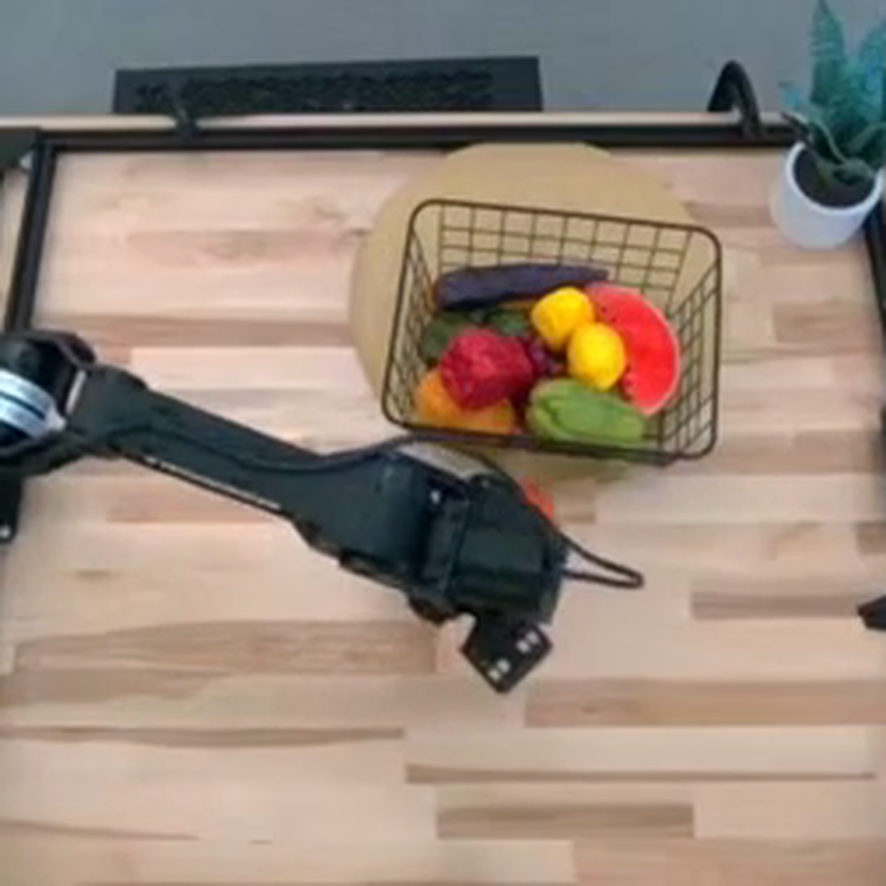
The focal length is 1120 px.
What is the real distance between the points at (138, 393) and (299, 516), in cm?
12.5
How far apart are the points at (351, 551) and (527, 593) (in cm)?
12.3
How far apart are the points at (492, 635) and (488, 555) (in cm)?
12.7
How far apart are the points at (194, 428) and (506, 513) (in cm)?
27.2
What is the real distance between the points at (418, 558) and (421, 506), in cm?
5.6
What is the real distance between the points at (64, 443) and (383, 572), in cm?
21.0
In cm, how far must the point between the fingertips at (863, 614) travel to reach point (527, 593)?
22.6
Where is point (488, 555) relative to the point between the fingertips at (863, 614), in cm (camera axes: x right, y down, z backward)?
-18.6, 0.6, -15.8
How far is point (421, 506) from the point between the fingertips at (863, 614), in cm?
27.4
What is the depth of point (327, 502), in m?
0.696
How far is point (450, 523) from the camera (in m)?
0.738
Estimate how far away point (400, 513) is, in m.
0.706
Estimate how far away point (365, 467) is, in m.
0.710
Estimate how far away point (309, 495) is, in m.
0.696
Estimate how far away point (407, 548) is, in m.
0.706
